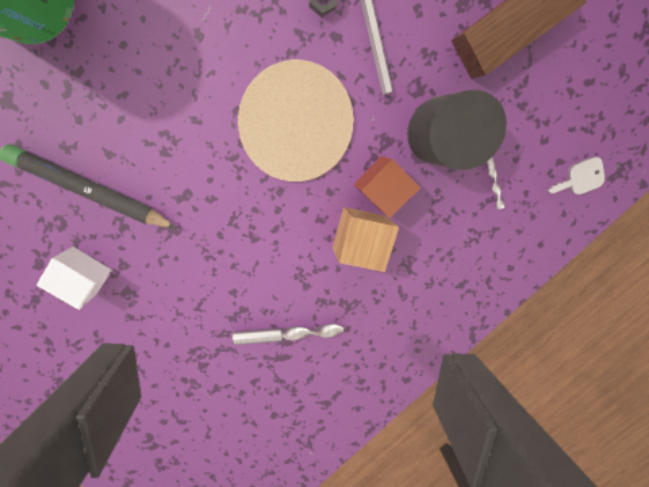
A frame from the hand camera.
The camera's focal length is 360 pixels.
The block at (73, 277) lies at roughly 26cm from the camera.
The cylinder at (457, 129) sits 25cm from the camera.
The vector from the block at (73, 277) to the coaster at (295, 121) has a length of 21cm.
Relative to the camera, the coaster at (295, 121) sits at a depth of 28cm.
The additional distance from the camera to pixel (532, 298), beyond the marker at (81, 186), is 108cm.
